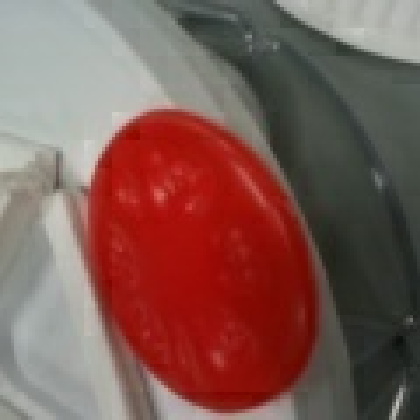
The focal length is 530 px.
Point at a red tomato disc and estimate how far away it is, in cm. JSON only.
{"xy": [201, 257], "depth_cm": 10.5}
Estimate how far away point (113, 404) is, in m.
0.137
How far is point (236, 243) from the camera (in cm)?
9.7
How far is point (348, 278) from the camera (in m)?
0.195
